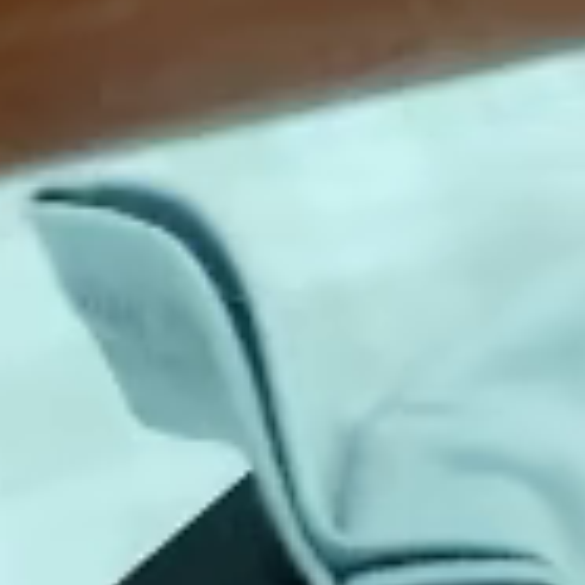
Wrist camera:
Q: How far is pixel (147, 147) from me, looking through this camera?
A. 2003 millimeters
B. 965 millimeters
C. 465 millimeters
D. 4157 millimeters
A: C. 465 millimeters
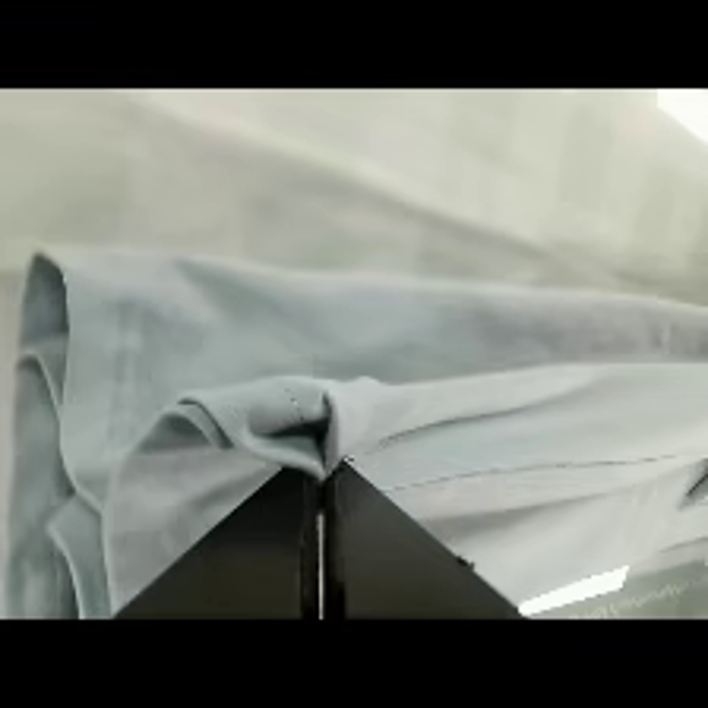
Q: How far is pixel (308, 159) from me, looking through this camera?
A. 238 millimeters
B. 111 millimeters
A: A. 238 millimeters
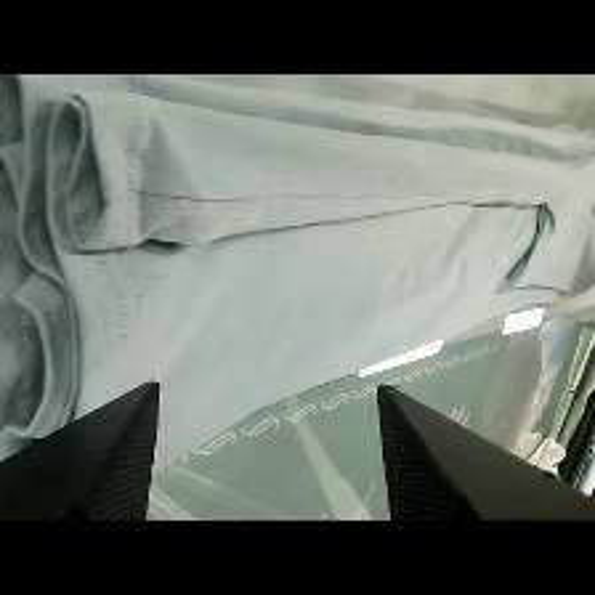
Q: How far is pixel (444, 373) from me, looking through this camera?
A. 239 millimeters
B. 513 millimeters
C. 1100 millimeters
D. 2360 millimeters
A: B. 513 millimeters
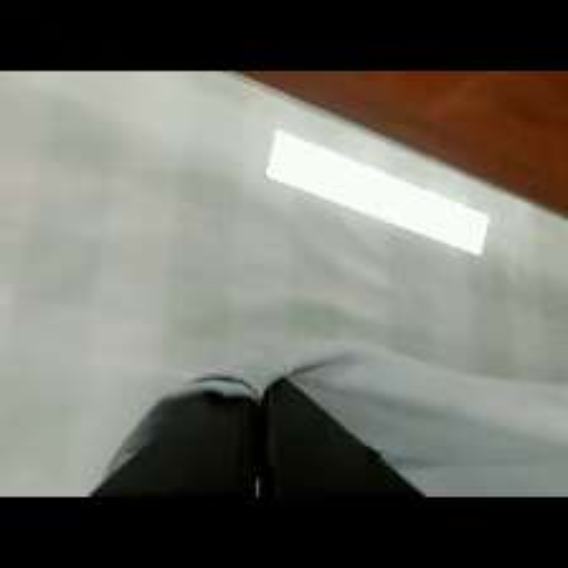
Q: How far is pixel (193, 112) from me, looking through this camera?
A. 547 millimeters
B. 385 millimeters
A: B. 385 millimeters
